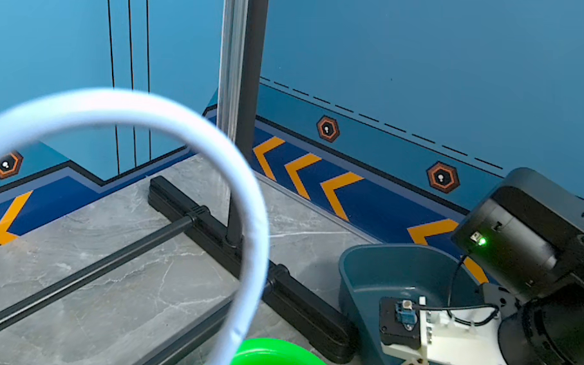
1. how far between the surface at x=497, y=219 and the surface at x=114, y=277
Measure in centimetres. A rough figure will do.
46
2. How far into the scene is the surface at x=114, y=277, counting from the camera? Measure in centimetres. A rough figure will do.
57
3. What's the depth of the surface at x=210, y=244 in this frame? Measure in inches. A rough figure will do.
25
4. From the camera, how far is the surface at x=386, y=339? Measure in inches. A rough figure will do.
16
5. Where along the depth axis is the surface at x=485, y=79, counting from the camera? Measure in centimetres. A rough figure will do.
63
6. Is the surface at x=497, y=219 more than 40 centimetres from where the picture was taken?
No
